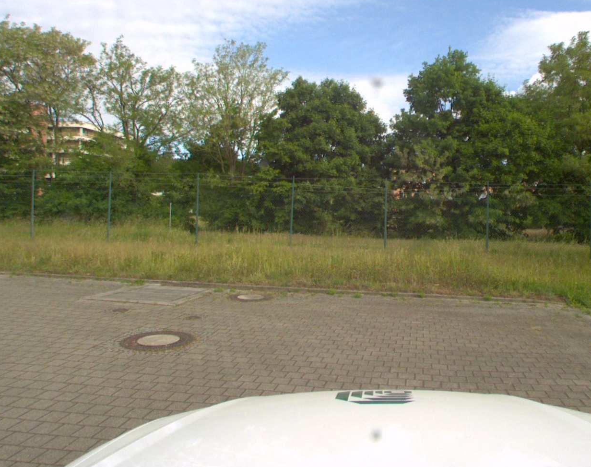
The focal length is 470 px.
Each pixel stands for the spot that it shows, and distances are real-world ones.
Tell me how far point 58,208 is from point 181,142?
312 inches

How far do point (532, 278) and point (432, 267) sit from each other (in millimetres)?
1877

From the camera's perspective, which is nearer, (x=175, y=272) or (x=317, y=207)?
(x=175, y=272)

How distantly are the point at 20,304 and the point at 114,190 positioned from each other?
81.8 feet

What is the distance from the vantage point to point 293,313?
22.9 ft

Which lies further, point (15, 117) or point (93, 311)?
point (15, 117)

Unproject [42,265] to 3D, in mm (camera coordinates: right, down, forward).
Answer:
(-5210, 631, 10879)

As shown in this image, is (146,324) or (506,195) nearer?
(146,324)

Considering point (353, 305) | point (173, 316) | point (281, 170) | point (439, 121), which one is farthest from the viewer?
point (281, 170)

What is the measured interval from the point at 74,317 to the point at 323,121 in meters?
21.8

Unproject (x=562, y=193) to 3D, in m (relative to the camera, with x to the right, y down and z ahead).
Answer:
(14.90, -2.16, 23.81)

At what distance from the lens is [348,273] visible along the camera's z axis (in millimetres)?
9114

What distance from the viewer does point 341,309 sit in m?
7.11

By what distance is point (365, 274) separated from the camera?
9.10 metres

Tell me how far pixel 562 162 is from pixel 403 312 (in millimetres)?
20019

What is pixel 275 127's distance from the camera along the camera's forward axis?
26.8 m

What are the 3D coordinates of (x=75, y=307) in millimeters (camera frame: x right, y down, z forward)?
(-3079, 1031, 7362)

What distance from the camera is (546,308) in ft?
22.9

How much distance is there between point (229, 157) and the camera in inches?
1138

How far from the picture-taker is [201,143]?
105ft

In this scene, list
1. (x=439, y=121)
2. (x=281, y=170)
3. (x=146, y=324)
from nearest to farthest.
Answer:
(x=146, y=324), (x=439, y=121), (x=281, y=170)

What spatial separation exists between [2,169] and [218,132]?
540 inches

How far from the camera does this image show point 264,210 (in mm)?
27807
